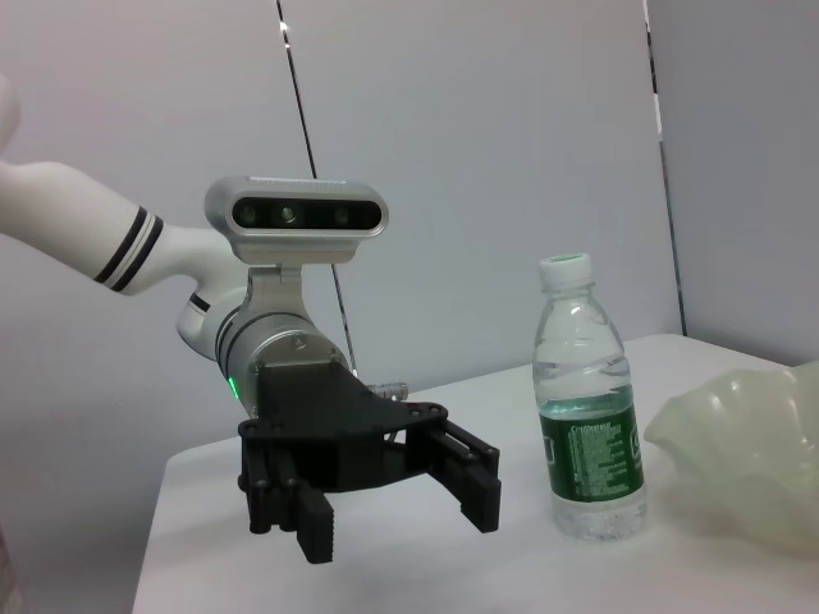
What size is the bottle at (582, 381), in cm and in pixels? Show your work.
True size: about 17.8 cm
Endpoints: (564, 256), (605, 540)
Size in the image = sqrt((605 - 564)^2 + (540 - 256)^2) = 287 px
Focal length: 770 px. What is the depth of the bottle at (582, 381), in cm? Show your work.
Depth = focal length * true size / size in the image = 770 * 17.8 / 287 = 47.8 cm
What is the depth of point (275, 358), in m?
0.391
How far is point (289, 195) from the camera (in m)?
0.364
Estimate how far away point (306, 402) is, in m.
0.343
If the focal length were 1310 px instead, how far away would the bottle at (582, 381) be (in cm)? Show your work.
Depth = focal length * true size / size in the image = 1310 * 17.8 / 287 = 81.2 cm
